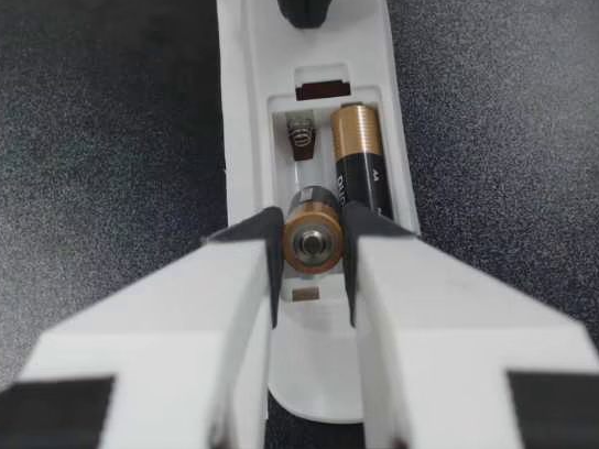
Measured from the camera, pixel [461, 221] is 20.7 cm away.
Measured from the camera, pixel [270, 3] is 21.2 cm away.
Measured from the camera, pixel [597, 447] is 5.5 cm away.
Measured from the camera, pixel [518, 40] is 23.2 cm away.
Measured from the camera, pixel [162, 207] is 21.4 cm away.
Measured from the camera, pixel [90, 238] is 21.1 cm away.
